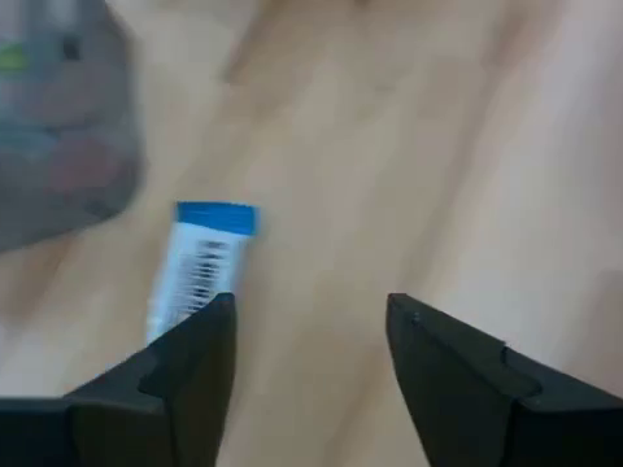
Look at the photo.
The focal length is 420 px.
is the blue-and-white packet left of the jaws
yes
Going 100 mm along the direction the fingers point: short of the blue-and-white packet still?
no
